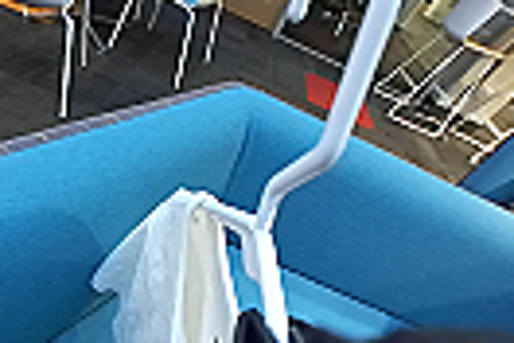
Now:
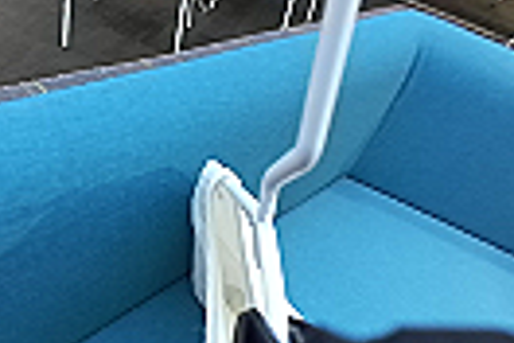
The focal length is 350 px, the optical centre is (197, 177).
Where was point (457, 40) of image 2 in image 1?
[279, 115]
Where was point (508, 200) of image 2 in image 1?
[337, 252]
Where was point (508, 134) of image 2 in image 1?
[327, 197]
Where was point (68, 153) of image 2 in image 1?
out of view
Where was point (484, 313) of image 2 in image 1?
out of view
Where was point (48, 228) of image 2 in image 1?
out of view
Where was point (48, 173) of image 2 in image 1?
out of view
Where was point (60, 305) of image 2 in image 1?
out of view
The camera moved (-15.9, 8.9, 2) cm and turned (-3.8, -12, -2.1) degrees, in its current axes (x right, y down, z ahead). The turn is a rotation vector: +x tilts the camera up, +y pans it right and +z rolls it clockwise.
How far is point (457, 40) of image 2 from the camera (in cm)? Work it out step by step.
Same point in image 1: (279, 115)
Lens distortion: small
With the camera's turn undone = (279, 115) rotated by (3.8, 12, 2.1) degrees = (366, 90)
Shift in x = 366 - 457 = -91 px
Pixels from centre = 366 - 197 = 169 px
Depth = (focal length × move right - pixels from centre × move ahead) / shift = (350 × (-15.9) - 169 × 2) / (-91) = (-5565 - 338) / (-91) = -5903 / (-91) = 64.9 cm
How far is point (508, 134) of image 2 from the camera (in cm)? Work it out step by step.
Same point in image 1: (327, 197)
Lens distortion: small
With the camera's turn undone = (327, 197) rotated by (3.8, 12, 2.1) degrees = (418, 181)
Shift in x = 418 - 508 = -90 px
Pixels from centre = 418 - 197 = 221 px
Depth = (focal length × move right - pixels from centre × move ahead) / shift = (350 × (-15.9) - 221 × 2) / (-90) = (-5565 - 442) / (-90) = -6007 / (-90) = 66.7 cm
